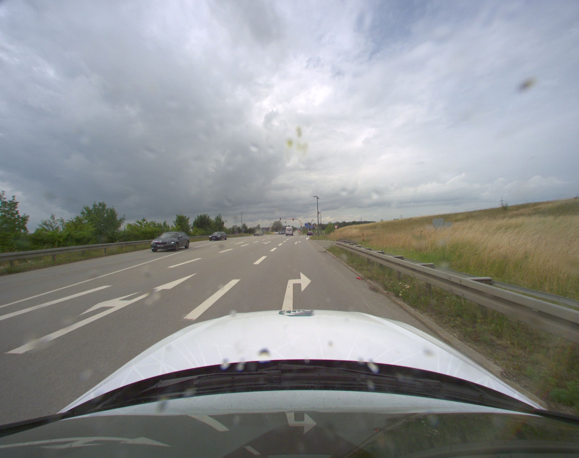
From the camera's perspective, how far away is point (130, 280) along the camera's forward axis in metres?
7.13

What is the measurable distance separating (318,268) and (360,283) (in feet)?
9.55

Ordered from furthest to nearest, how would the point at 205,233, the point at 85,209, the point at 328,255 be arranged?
the point at 205,233 → the point at 85,209 → the point at 328,255

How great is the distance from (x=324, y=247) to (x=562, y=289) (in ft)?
48.9

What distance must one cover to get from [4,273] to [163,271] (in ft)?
19.5

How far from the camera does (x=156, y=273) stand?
823 centimetres

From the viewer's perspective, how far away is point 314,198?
35.9 metres

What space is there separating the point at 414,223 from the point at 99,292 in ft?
135

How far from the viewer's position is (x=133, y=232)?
26895 mm

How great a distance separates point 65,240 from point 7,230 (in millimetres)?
2880

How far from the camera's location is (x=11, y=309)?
4.52 m

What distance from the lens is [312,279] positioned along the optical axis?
22.4 ft

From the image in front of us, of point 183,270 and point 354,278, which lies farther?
point 183,270

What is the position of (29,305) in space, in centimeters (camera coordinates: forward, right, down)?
(478, -582, 169)

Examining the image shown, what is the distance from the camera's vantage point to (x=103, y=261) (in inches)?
471

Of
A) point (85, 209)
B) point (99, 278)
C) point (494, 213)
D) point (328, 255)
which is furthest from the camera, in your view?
point (494, 213)

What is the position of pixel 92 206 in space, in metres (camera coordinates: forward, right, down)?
(21.76, -20.19, -2.07)

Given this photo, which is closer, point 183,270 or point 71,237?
point 183,270

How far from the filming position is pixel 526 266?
455cm

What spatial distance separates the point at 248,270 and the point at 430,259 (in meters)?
6.69

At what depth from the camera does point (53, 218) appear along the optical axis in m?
18.5

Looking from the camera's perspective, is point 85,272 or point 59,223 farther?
point 59,223

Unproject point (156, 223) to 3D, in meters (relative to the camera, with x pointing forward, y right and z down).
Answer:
(34.69, -21.94, -0.68)
